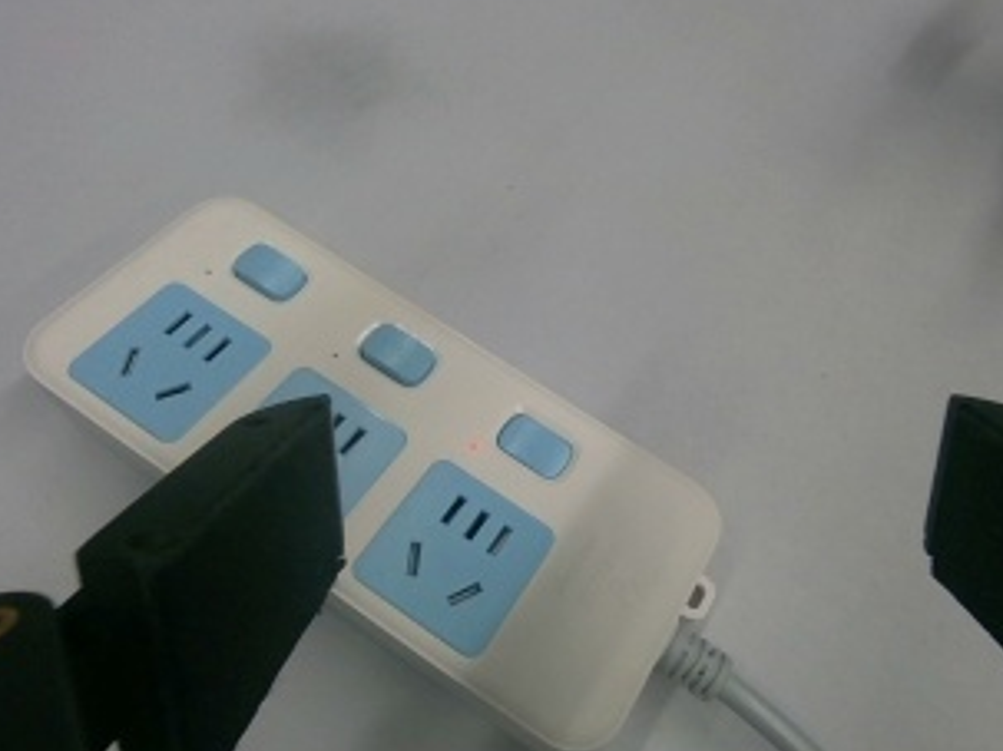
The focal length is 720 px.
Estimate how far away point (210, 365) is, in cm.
17.5
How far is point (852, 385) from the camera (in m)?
0.239
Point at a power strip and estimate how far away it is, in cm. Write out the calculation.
Pixel: (531, 537)
Opposite edges: (122, 264), (661, 649)
Span in pixels = √((661 - 122)² + (649 - 264)²) = 662 px
Physical span ≈ 16.4 cm
Distance from the camera = focal length × physical span / span in pixels = 720 × 16.4 / 662 = 17.8 cm
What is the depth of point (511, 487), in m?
0.172
